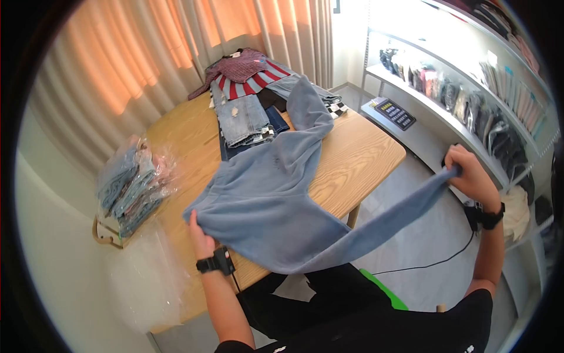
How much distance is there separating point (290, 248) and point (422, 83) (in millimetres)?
1470

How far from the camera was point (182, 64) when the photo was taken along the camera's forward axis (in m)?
0.832

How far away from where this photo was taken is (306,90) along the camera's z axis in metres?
0.670

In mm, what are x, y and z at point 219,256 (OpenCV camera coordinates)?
(-173, 175, 386)

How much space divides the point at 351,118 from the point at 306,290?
959 mm

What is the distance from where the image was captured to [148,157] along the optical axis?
492mm

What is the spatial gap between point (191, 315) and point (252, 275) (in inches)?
9.40

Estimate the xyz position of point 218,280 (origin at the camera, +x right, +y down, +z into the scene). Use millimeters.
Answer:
(-172, 227, 355)

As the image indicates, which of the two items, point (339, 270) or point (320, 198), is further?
point (339, 270)

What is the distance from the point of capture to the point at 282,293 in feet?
3.470

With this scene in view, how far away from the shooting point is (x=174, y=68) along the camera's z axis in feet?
2.733

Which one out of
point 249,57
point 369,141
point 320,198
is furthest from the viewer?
point 249,57

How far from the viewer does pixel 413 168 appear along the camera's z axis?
51.28 inches

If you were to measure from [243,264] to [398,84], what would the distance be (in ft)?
5.094

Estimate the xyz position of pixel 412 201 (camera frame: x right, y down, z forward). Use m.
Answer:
(0.243, 0.036, 0.302)

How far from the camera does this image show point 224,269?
37.8 centimetres

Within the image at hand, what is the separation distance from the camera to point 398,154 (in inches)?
21.97

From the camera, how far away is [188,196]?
1.881ft

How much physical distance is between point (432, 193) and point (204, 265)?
0.530m

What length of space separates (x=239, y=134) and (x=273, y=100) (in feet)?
0.847

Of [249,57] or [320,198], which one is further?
[249,57]

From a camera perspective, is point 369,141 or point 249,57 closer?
point 369,141

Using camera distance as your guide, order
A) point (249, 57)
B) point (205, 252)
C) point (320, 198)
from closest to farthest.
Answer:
point (205, 252) → point (320, 198) → point (249, 57)
